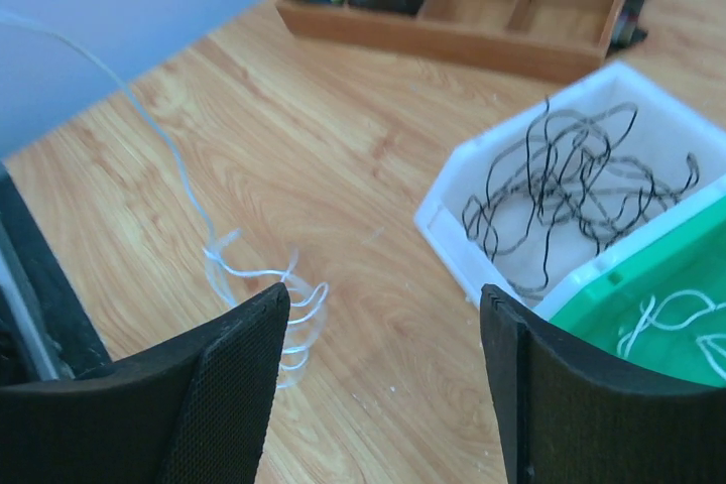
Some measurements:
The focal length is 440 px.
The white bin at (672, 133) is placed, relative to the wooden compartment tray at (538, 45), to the right in this shot.
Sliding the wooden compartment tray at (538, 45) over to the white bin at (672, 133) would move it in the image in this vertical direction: down.
